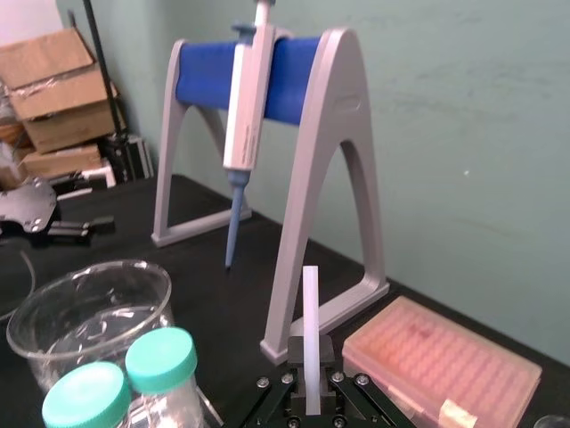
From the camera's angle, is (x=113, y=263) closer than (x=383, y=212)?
Yes

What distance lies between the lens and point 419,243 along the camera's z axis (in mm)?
721

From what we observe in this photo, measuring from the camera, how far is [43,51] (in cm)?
144.9

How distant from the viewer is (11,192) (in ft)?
1.177

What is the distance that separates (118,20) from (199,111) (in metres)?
1.303

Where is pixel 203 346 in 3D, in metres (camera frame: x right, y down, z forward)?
(-0.084, 0.125, 0.344)

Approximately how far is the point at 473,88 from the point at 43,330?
2.046 ft

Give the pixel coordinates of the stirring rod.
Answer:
[311, 312]

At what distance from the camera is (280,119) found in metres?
0.303

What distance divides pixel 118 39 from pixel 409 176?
1459mm

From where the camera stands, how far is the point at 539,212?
53.8cm

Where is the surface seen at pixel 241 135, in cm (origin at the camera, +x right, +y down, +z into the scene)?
(-4.0, -7.3, 30.4)

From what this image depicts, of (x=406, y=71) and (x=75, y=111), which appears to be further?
(x=75, y=111)

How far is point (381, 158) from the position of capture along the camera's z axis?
721 mm

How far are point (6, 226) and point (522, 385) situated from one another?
45.9cm

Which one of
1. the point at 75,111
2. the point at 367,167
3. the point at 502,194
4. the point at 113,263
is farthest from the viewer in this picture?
the point at 75,111

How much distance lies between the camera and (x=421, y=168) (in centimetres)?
66.2

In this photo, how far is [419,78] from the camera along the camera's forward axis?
608 millimetres
